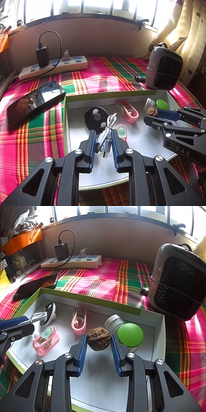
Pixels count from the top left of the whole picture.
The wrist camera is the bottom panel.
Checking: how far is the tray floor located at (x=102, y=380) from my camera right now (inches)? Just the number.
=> 3.9
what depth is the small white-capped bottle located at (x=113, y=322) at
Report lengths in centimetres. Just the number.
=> 12.9
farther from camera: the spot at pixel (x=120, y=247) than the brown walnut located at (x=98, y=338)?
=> yes
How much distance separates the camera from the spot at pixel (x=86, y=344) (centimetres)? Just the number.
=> 10.8
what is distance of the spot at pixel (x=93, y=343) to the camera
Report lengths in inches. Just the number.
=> 4.1
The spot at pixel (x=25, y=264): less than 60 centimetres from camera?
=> yes
